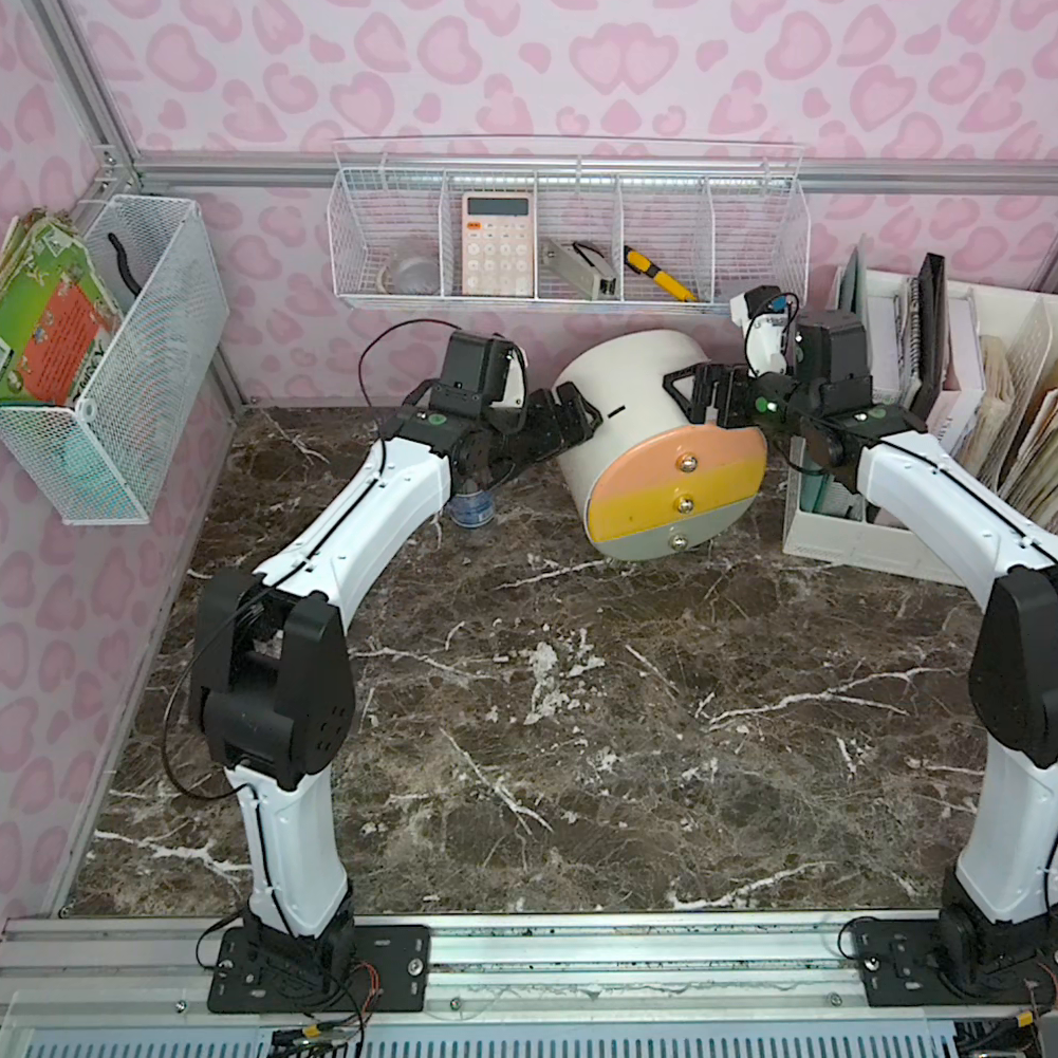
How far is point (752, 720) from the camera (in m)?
0.908
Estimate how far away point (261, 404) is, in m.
1.262
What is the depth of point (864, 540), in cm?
99.1
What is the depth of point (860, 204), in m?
1.030
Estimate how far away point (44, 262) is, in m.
0.732
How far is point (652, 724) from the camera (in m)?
0.906
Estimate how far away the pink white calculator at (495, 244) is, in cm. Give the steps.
True size: about 12.6 cm
Opposite edges: (495, 191), (495, 296)
Size in the image = 296 - 191 = 105 px
Focal length: about 790 px
Distance from the camera = focal length * true size / size in the image = 790 * 12.6 / 105 = 94.8 cm
